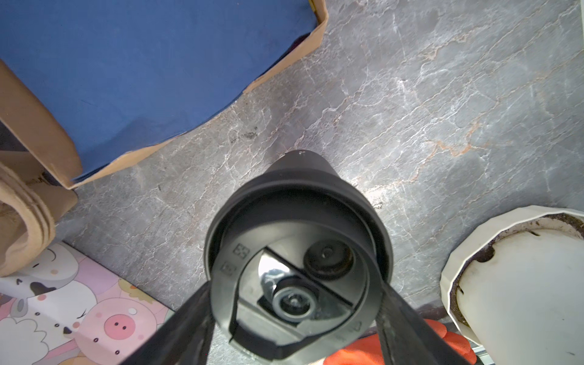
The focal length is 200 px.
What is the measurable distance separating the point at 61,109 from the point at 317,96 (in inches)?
7.56

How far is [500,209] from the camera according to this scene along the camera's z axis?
200 millimetres

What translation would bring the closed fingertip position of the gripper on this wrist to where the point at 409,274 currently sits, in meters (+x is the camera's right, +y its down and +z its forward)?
(0.129, 0.053, 0.134)

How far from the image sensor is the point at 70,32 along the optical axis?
134mm

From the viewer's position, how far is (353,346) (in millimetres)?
255

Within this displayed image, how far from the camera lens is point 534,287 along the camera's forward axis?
16.5 centimetres

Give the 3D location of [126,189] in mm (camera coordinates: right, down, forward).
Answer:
(-173, 13, 209)

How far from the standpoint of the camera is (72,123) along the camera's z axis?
15.2 cm

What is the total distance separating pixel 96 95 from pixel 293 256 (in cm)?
17.7

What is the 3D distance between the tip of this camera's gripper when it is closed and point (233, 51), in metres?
0.14

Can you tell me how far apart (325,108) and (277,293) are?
0.464 feet

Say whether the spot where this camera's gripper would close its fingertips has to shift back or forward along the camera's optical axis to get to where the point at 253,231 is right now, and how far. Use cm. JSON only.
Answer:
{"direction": "back", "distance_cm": 2.1}

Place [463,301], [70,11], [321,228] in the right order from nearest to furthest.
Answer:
1. [321,228]
2. [70,11]
3. [463,301]

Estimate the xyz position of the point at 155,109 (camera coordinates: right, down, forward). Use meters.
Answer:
(-0.101, -0.045, 0.147)

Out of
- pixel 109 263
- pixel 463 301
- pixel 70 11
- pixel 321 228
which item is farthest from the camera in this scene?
pixel 109 263

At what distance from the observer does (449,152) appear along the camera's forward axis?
18.5 cm

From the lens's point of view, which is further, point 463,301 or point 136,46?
point 463,301

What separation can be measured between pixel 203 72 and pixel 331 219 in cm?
12.7

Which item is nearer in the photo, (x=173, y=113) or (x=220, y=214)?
(x=220, y=214)

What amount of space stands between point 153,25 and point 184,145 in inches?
3.50

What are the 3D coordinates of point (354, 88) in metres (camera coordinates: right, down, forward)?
(0.050, -0.068, 0.171)

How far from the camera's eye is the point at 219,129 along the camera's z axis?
0.611 ft

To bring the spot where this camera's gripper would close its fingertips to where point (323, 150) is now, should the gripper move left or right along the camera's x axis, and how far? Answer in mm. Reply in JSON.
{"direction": "right", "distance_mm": 27}

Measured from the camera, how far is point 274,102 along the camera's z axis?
17.7cm

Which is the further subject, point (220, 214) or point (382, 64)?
point (382, 64)

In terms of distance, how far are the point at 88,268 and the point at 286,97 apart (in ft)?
0.94

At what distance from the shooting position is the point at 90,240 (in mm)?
233
